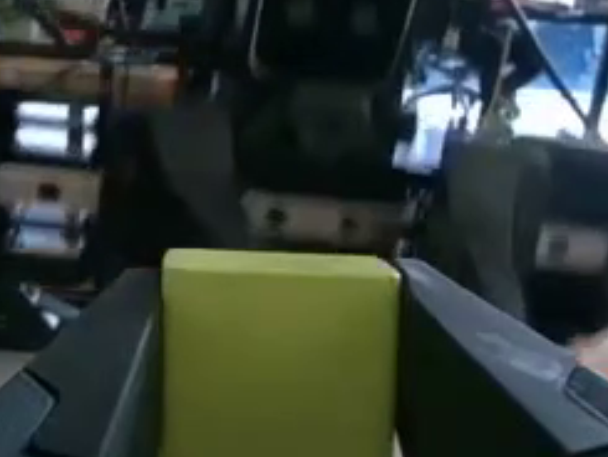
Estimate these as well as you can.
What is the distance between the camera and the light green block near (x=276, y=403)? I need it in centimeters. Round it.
10
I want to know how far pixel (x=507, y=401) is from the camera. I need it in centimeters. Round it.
7
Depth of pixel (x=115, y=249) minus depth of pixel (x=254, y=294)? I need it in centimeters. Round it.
11
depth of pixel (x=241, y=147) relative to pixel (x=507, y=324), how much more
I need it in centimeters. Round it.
13
